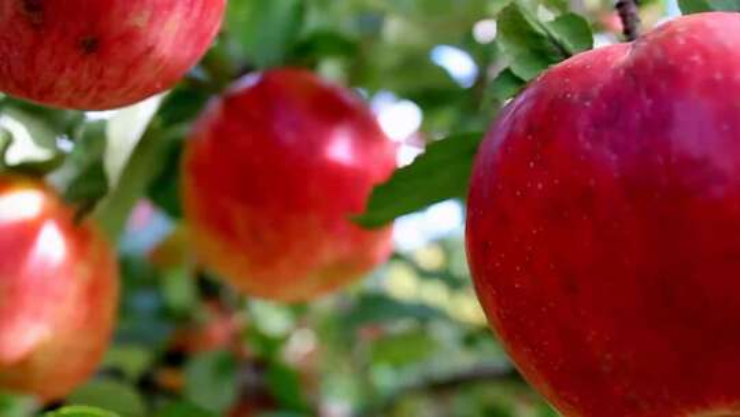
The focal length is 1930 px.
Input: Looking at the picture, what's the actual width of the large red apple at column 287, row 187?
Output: 0.076 meters.
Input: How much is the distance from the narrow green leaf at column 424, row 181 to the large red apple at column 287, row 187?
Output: 0.130 meters.
